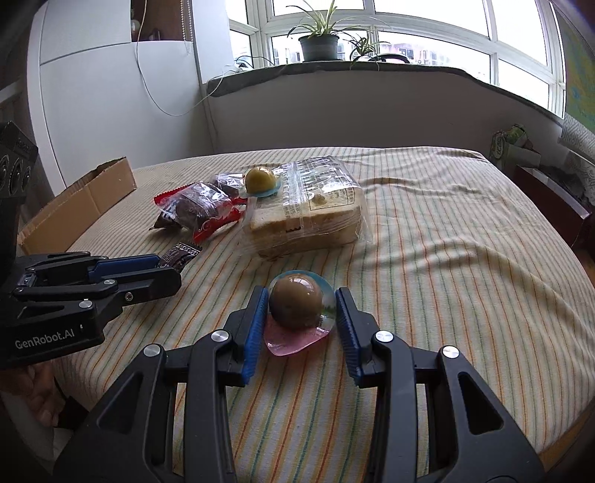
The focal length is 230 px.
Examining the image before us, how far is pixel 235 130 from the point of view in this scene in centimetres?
77.5

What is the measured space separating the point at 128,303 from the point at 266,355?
7.9 centimetres

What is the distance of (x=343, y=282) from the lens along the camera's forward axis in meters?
0.137

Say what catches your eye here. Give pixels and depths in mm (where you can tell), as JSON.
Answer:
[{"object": "clear jelly cup", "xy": [295, 303]}, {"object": "open cardboard box", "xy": [74, 208]}, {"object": "striped cloth", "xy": [446, 260], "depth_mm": 137}]

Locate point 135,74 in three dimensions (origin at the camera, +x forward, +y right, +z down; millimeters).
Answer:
(395, -458, -451)

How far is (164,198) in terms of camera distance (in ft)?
0.631

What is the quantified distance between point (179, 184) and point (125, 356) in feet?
0.886

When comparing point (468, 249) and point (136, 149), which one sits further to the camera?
point (136, 149)

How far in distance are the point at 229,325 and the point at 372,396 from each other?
7.2 centimetres

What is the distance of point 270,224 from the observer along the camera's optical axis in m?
0.143

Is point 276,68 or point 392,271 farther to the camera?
point 276,68

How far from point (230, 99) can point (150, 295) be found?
0.808 m

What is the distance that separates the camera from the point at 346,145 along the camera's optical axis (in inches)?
28.19

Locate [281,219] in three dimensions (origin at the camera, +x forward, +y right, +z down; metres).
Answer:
(0.142, -0.011, -0.010)

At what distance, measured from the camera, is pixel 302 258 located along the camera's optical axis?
0.158 m

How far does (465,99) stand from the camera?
503 mm

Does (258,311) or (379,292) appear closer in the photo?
(258,311)

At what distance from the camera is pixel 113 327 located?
115 mm
